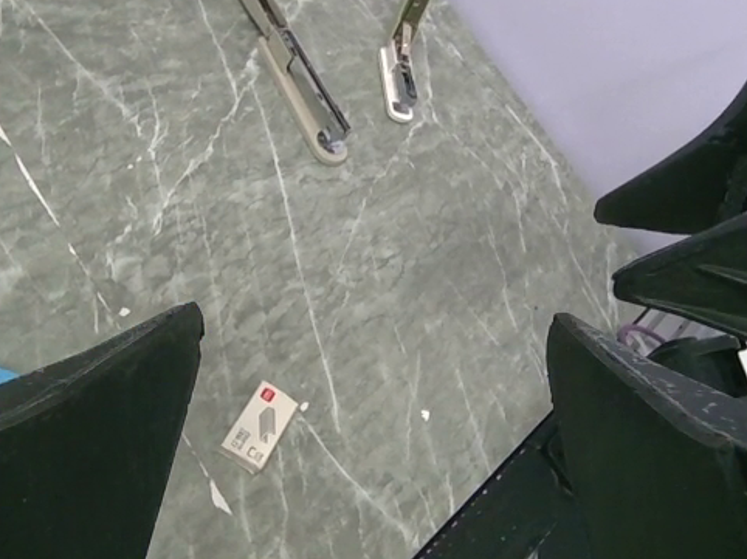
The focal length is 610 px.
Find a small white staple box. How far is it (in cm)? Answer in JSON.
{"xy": [251, 440], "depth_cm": 39.9}
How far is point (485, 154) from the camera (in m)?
0.714
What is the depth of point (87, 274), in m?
0.411
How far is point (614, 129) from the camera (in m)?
0.789
